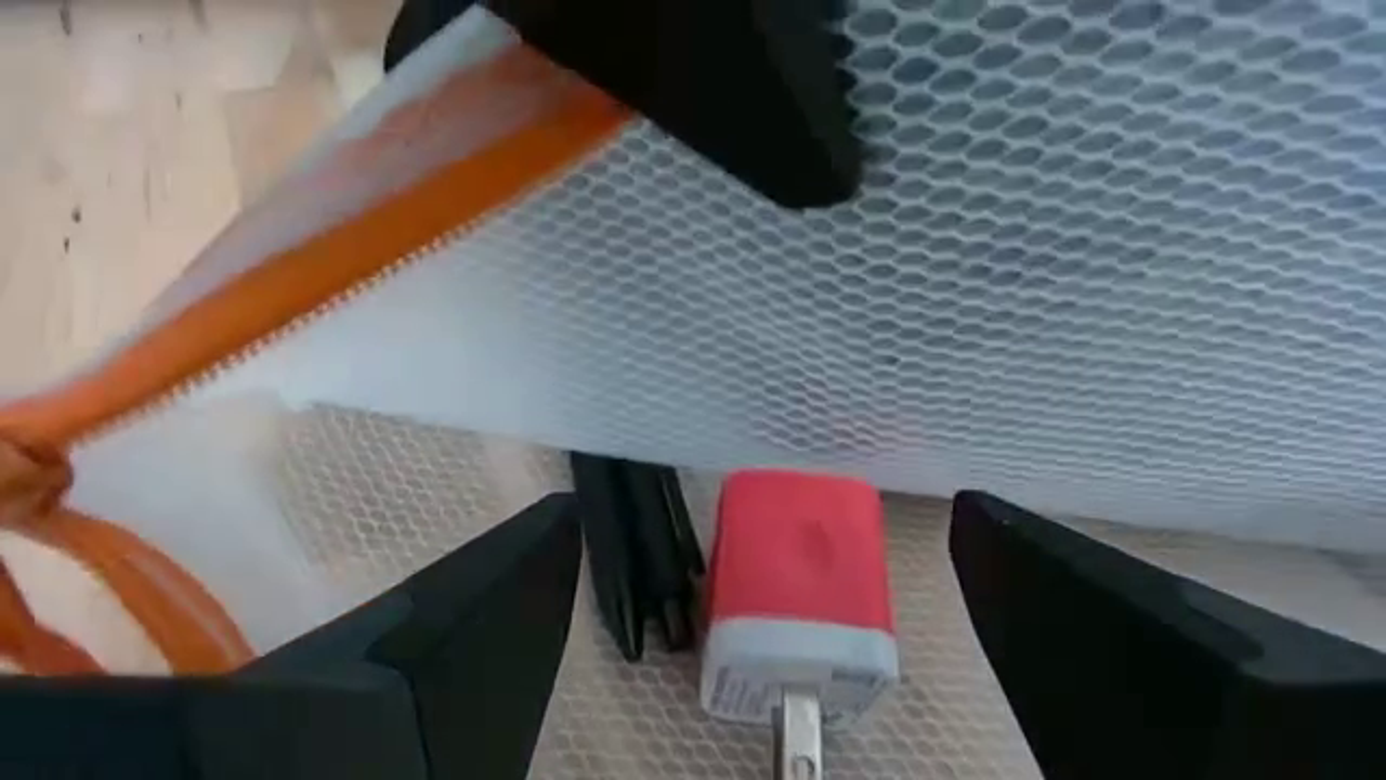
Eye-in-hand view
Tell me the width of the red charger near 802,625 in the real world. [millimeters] 31 millimeters
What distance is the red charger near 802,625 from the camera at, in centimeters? 11.7 centimeters
